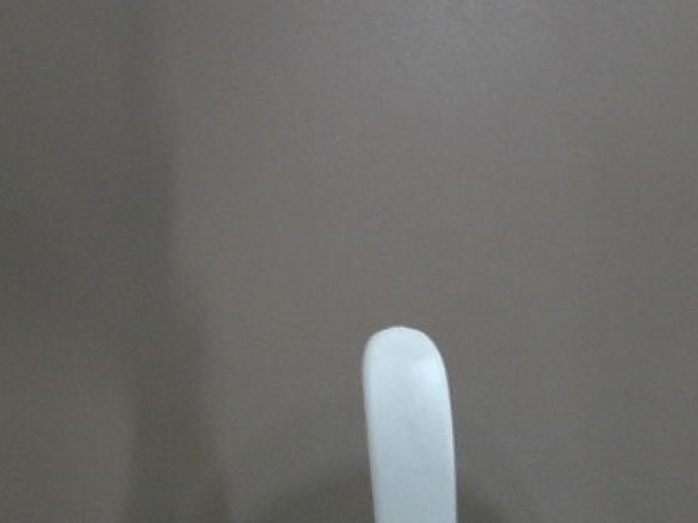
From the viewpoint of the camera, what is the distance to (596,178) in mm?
293

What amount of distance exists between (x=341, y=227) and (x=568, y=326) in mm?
98

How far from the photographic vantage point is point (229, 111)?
0.858 feet

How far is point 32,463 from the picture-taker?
241mm

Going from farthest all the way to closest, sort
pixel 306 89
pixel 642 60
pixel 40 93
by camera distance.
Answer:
pixel 642 60, pixel 306 89, pixel 40 93

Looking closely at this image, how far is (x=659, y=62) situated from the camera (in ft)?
0.992

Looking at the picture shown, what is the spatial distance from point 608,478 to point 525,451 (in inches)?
1.48

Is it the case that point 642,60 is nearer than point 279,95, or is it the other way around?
point 279,95

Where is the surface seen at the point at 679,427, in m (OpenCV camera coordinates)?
(0.134, 0.067, 0.295)

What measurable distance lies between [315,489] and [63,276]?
11.3 cm

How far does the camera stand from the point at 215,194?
0.259 meters

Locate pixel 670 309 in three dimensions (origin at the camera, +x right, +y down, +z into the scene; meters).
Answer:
(0.131, 0.020, 0.297)

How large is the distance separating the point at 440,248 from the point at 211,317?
8.8 cm

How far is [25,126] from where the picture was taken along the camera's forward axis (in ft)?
0.809

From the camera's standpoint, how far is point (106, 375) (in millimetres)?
248

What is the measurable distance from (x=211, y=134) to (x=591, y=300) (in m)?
0.159

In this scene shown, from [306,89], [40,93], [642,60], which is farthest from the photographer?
[642,60]

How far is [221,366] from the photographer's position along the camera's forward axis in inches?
10.08

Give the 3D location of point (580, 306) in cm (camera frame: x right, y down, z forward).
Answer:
(9.2, 1.8, 28.8)

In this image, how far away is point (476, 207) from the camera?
280mm

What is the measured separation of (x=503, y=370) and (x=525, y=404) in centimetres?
1.6

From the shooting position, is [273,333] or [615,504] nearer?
[273,333]

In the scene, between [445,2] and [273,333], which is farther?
[445,2]
